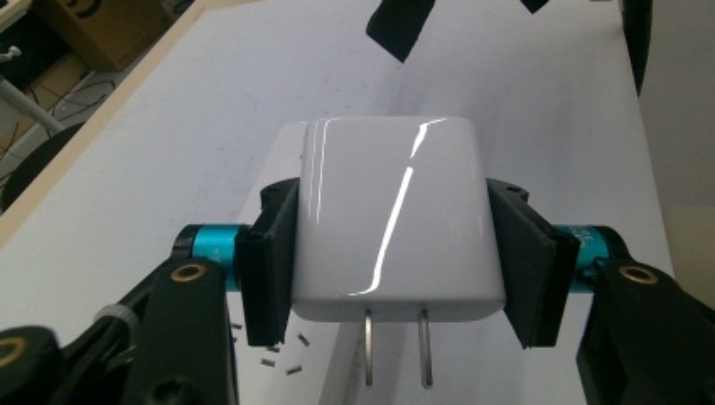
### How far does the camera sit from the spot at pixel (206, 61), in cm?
43.5cm.

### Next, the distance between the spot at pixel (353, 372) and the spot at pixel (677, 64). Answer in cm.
128.5cm.

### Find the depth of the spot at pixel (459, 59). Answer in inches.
12.1in.

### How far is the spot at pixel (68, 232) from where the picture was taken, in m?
0.321m.

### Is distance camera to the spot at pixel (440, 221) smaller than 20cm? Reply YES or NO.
YES.

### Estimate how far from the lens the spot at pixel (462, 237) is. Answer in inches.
2.9in.

